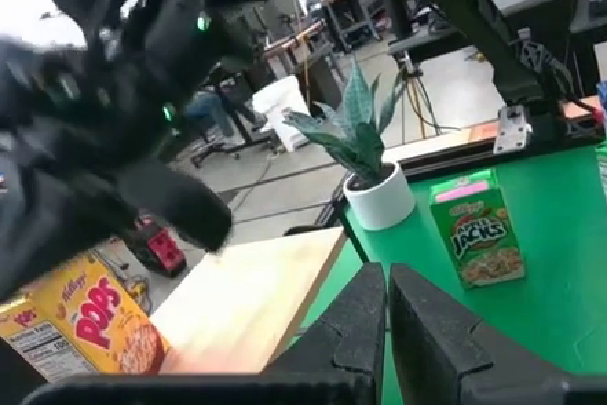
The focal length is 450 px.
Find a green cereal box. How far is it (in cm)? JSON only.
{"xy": [468, 207], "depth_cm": 45.8}
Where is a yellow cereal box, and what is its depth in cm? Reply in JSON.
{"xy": [73, 324], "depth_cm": 31.2}
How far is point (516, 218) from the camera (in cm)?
58.7
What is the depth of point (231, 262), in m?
0.489
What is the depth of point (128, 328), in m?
0.360
